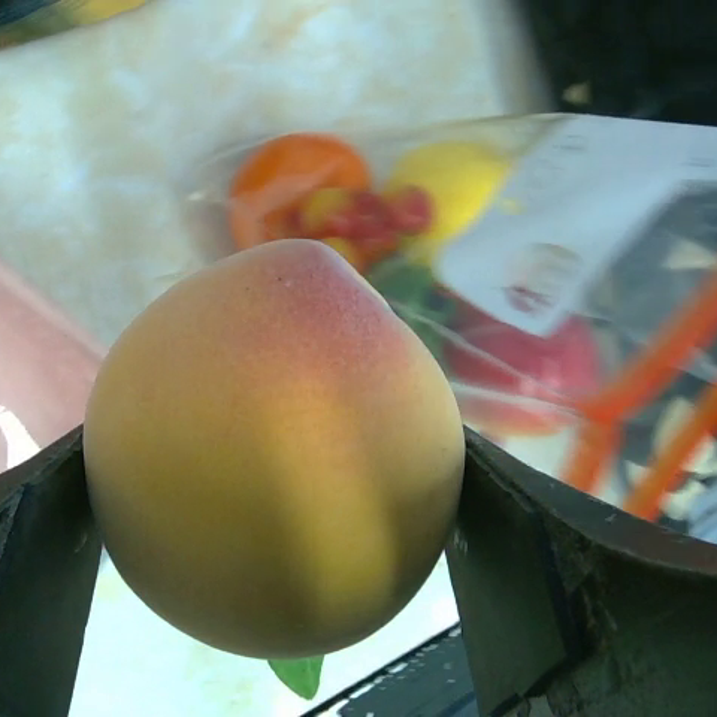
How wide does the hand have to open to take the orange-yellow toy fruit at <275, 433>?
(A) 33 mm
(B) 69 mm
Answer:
B
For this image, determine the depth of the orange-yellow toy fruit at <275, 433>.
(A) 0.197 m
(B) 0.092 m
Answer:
B
